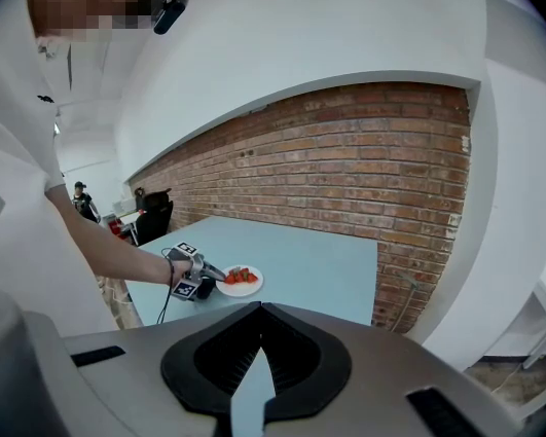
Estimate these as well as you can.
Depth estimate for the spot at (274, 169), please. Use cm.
86.0 centimetres
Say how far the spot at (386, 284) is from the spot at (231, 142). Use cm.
123.8 centimetres
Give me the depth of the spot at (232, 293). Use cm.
43.4 centimetres
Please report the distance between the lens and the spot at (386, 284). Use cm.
68.0 centimetres
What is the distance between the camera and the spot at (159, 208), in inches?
44.9 inches
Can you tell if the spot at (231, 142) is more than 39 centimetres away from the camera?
yes
